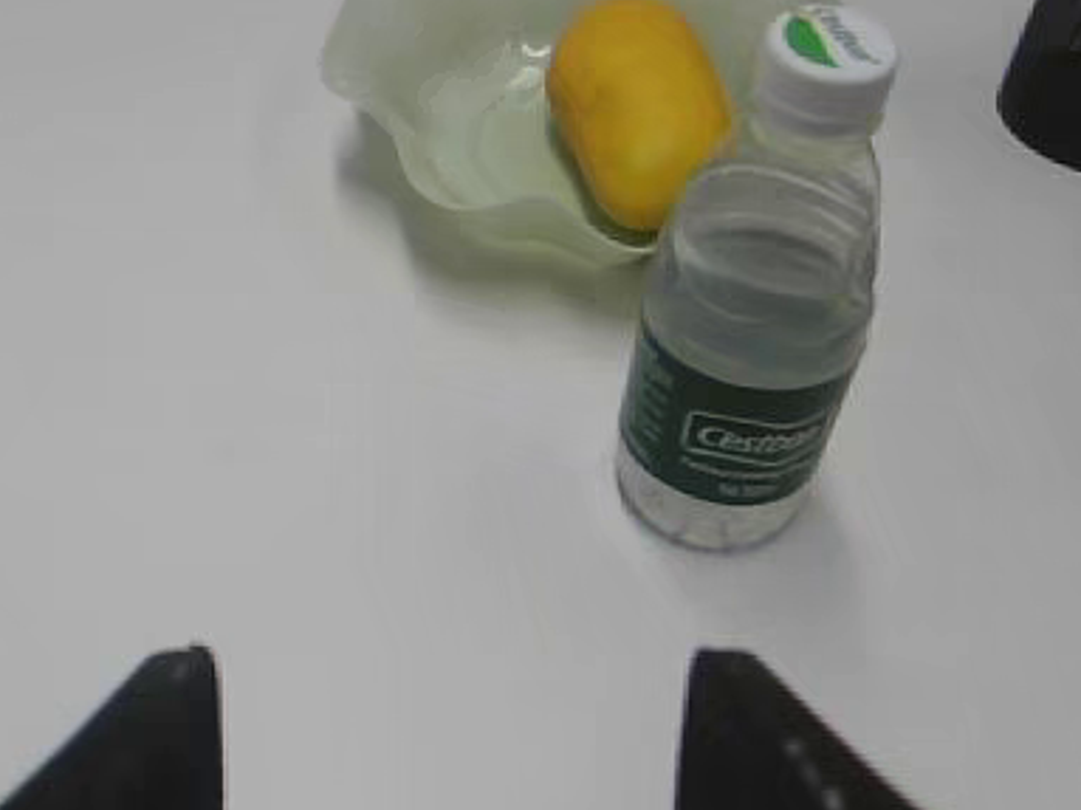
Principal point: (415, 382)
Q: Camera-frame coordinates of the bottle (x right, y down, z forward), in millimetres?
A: (88, -18, 358)
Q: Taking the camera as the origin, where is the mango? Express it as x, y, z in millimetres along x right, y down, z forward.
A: (81, -105, 508)
